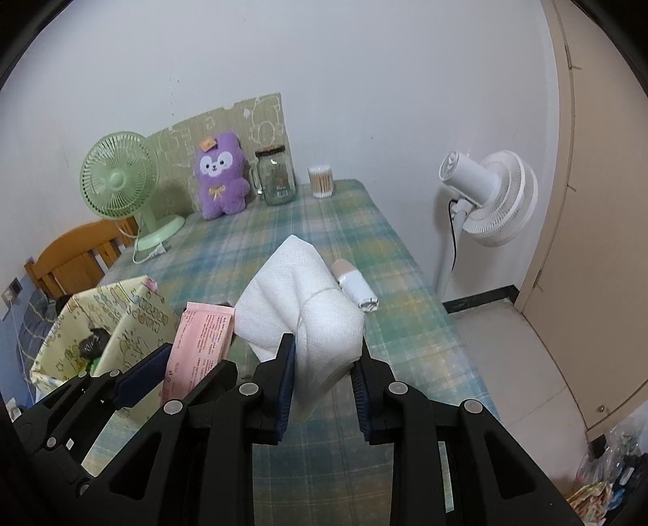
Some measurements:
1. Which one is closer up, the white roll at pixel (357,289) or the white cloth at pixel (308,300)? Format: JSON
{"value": "white cloth"}
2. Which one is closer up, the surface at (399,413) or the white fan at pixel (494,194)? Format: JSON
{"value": "surface at (399,413)"}
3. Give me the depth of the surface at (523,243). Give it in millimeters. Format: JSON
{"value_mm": 875}
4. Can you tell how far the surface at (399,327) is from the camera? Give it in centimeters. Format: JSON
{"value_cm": 25.7}
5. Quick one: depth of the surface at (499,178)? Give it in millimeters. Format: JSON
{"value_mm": 489}
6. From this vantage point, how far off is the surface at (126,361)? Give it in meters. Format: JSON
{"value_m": 0.169}
